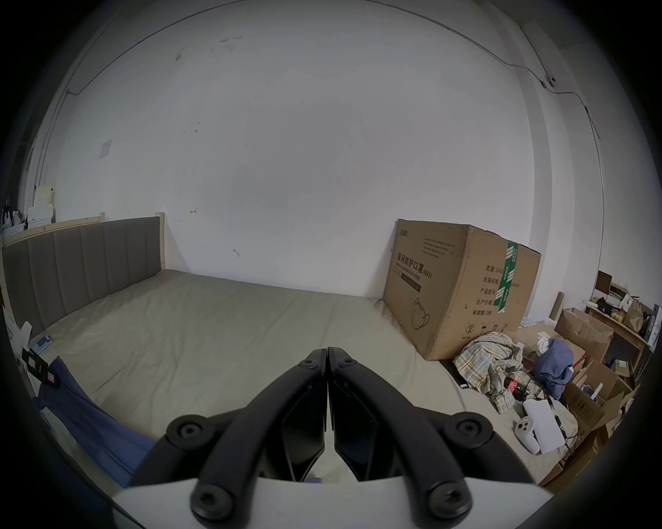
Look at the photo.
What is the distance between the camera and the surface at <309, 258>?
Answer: 1.125m
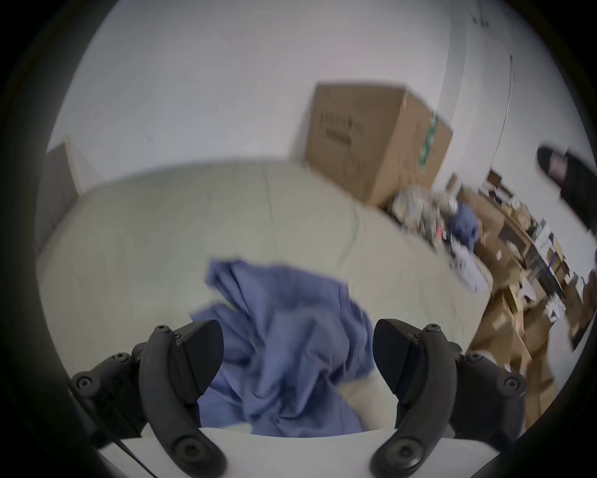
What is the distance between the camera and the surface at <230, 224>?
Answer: 0.472m
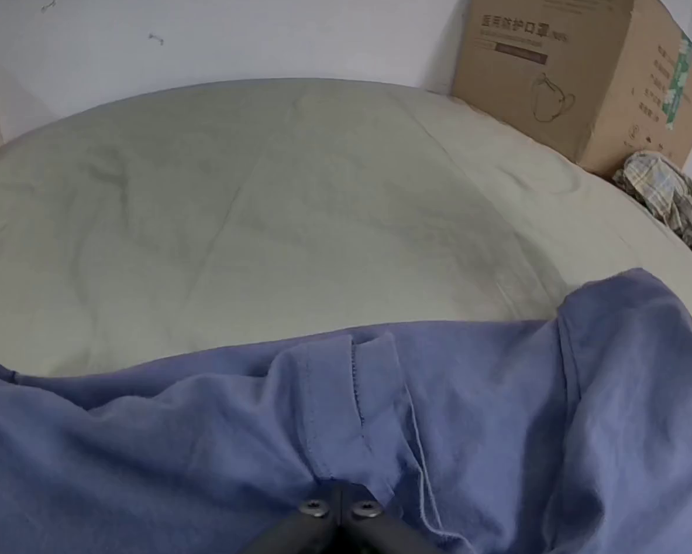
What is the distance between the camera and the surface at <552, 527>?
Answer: 0.093m
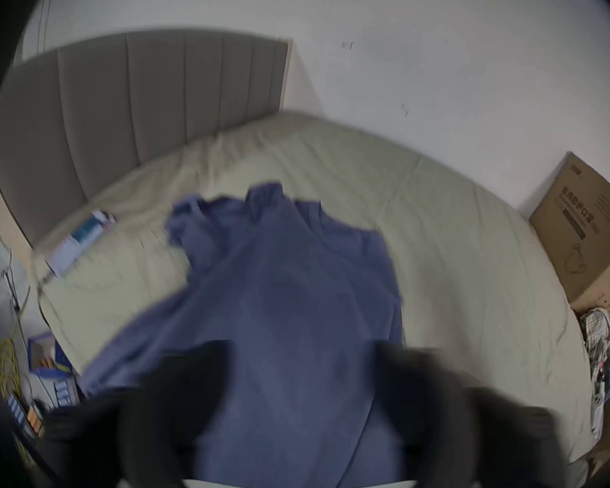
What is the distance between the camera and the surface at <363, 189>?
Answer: 0.481m
